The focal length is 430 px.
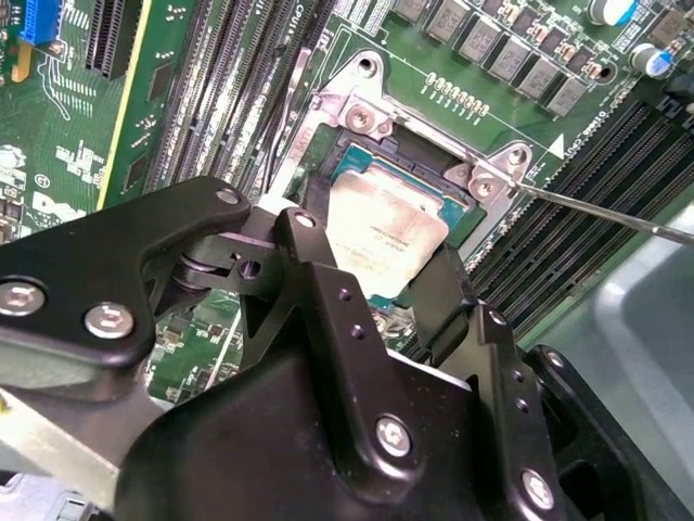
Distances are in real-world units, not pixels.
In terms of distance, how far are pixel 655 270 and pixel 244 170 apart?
5.92 inches

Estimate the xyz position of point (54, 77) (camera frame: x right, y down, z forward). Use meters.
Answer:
(-0.090, -0.055, 0.131)

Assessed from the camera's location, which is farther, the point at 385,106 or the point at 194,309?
the point at 194,309

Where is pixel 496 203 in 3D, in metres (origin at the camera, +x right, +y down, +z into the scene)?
(0.052, -0.018, 0.148)

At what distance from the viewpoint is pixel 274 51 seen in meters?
0.123

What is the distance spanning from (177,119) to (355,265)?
0.077 metres

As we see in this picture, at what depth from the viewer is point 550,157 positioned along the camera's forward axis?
14.0cm

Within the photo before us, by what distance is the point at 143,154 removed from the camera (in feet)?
0.426

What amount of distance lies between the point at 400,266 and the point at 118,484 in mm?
117

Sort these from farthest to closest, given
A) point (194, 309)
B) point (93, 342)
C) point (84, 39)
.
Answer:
point (194, 309)
point (84, 39)
point (93, 342)

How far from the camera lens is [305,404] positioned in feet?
0.228

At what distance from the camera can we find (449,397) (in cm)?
8.9

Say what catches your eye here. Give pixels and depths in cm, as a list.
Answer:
- metal-bracketed socket [363,112]: 12.8 cm
- small silvery square cpu [385,230]: 14.9 cm

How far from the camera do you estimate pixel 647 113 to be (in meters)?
0.128

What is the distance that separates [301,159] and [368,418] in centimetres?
9.8

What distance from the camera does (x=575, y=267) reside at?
0.162m

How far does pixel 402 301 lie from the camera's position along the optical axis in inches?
6.81

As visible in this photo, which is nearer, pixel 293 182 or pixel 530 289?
pixel 293 182
